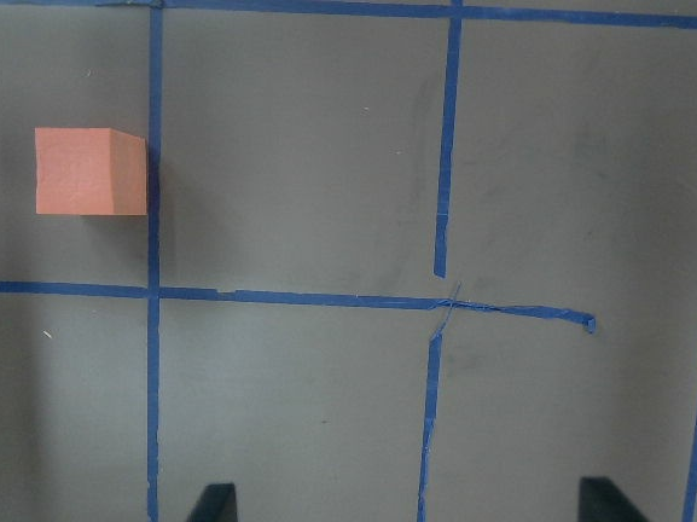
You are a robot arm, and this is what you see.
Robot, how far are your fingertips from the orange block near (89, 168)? ~360 millimeters
